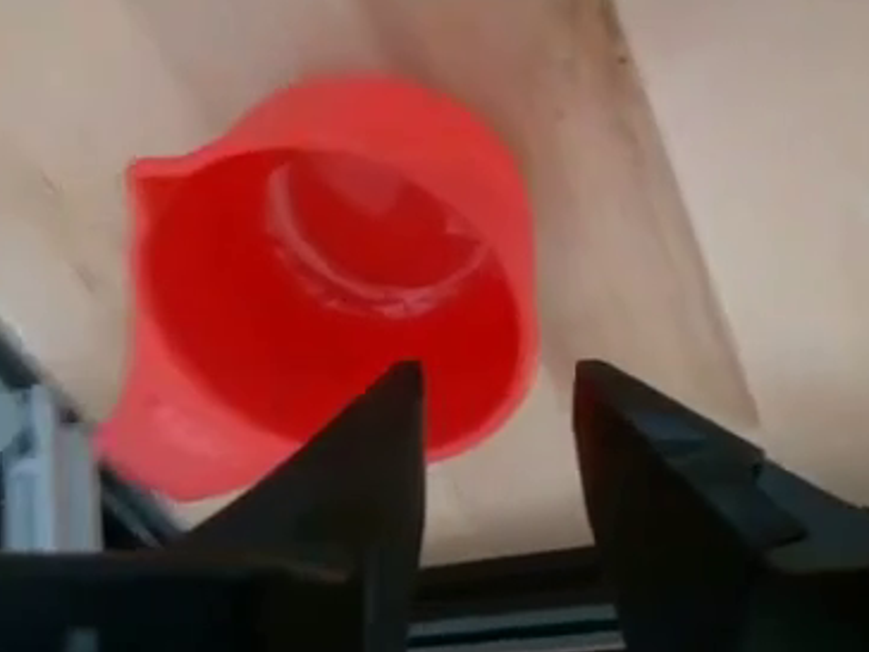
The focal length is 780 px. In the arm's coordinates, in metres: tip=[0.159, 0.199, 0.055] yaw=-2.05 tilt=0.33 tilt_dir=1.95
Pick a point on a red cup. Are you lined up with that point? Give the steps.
Red cup: at (328, 290)
Where the gripper would land: (532, 285)
Error right in the picture ≈ -0.050 m
Error up in the picture ≈ -0.034 m
Picture right, in the arm's axes = (cos(yaw), sin(yaw)) = (cos(-2.05), sin(-2.05)) = (-0.461, -0.887)
Picture up, in the arm's axes = (-sin(yaw), cos(yaw)) = (0.887, -0.461)
Move = error right × picture right + error up × picture up = -0.050 × (-0.461, -0.887) + (-0.034) × (0.887, -0.461) = (-0.007, 0.060) m
New position = tip + move = (0.159, 0.199) + (-0.007, 0.060) = (0.152, 0.259) m
Length of the move = √((-0.007)² + 0.060²) = 0.060 m
Lined up (within 0.02 m)? 0.060 ≥ 0.02, so no
